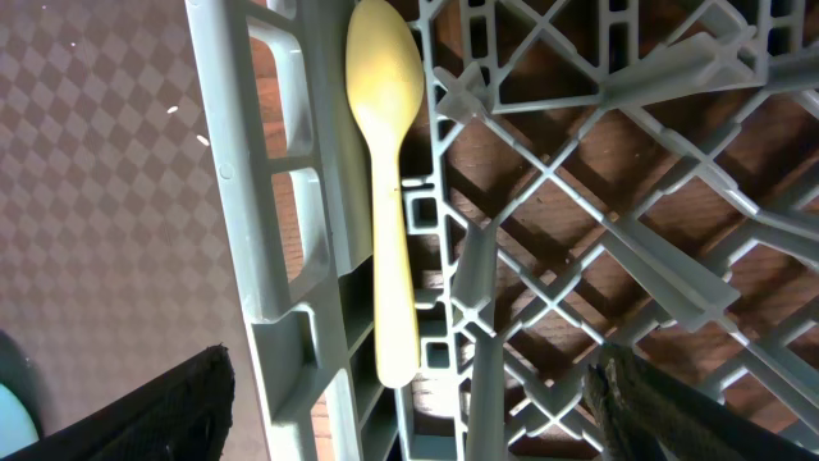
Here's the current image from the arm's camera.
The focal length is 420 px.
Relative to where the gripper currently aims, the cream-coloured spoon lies 0.3 in to the left and 2.4 in up.
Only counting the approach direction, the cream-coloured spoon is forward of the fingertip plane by 3.4 in.
